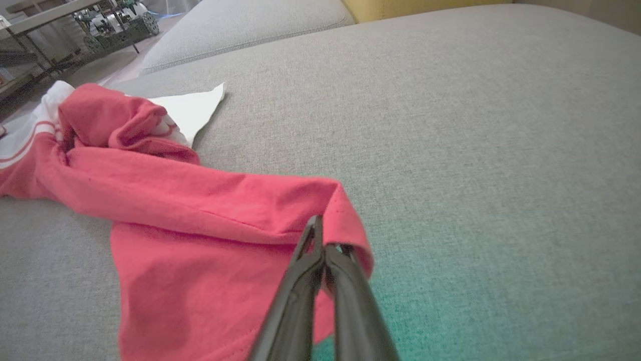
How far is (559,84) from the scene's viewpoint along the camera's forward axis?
0.182 m

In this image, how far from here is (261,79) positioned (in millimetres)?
274

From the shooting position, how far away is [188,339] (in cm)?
11.8

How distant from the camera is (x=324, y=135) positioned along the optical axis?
192mm

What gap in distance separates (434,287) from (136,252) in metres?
0.161

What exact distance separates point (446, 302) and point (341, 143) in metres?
0.117

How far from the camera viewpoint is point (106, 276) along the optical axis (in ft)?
0.495

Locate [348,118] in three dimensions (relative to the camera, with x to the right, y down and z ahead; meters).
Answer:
(0.023, -0.050, 0.201)

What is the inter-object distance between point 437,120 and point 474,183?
0.059 m

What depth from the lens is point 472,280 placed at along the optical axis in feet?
0.381

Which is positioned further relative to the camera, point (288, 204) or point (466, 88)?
point (466, 88)

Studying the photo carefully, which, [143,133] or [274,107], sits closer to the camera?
[143,133]

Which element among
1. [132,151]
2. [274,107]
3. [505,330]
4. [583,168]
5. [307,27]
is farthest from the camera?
[307,27]

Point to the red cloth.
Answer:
[211,211]

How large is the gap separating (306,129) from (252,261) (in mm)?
112

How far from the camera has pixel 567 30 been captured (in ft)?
0.816

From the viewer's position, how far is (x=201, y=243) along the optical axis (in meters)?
0.140

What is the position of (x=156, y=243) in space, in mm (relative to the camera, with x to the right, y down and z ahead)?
(-94, 37, 142)
